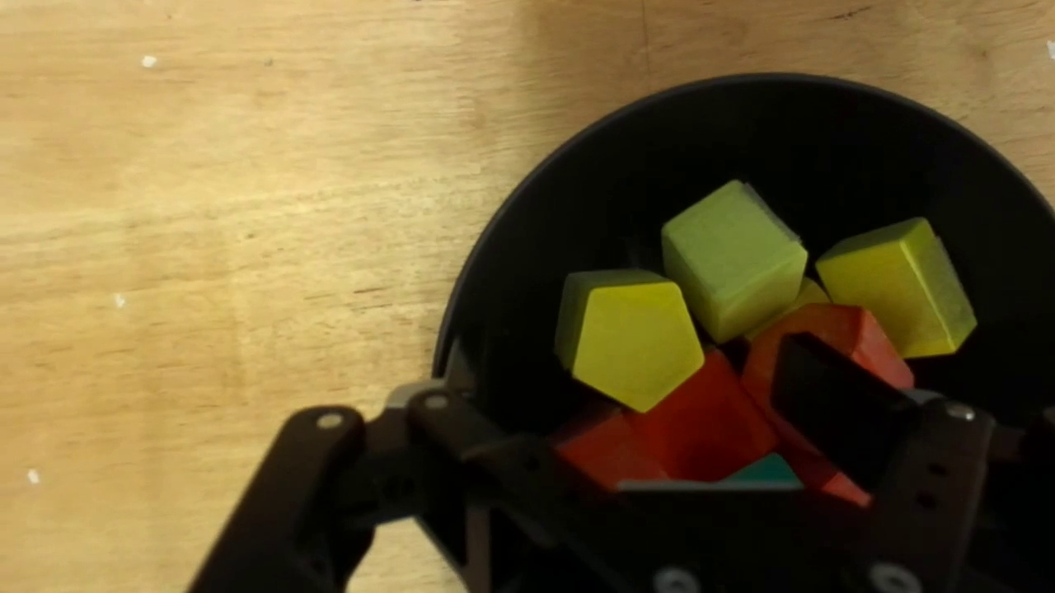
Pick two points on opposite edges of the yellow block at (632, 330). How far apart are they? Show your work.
Actual size ≈ 3.9 cm
Opposite edges: (622, 403), (641, 270)
Size in pixels = √((641 − 622)² + (403 − 270)²) = 134 px
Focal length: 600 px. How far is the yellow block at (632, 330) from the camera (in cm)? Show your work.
Distance from the camera = focal length × actual size ÷ size in pixels = 600 × 3.9 ÷ 134 = 17.5 cm
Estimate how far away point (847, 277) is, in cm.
17.7
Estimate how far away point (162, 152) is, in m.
0.222
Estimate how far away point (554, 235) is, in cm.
17.7
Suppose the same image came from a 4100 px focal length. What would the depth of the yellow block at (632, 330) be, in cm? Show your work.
Distance from the camera = focal length × actual size ÷ size in pixels = 4100 × 3.9 ÷ 134 = 119.3 cm
